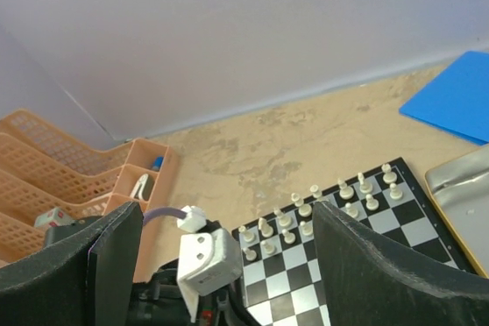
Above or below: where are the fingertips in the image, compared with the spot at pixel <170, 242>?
above
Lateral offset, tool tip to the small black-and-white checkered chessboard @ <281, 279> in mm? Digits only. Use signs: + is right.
70
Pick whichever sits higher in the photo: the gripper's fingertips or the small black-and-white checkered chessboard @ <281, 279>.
the gripper's fingertips
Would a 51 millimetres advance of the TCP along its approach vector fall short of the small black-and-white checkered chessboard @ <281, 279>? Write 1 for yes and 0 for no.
1
